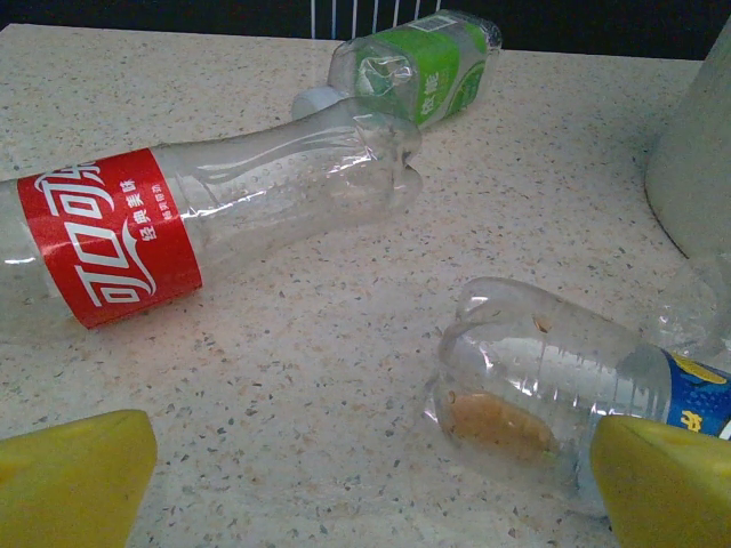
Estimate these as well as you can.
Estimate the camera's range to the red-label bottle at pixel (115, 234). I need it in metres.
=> About 0.154 metres
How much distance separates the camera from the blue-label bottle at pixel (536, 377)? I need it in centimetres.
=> About 13.1 centimetres
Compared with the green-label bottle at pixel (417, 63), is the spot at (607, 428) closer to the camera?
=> Yes
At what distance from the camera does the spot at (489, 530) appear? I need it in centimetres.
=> About 14.8 centimetres
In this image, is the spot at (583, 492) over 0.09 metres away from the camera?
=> Yes
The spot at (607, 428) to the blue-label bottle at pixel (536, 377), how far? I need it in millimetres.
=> About 44 millimetres
